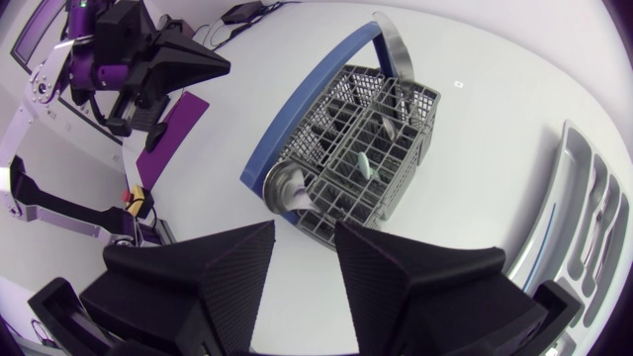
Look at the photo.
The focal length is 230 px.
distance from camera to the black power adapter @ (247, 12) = 32 inches.
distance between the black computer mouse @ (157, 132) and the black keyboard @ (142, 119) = 12 inches.
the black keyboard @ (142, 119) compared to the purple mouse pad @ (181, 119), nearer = The purple mouse pad.
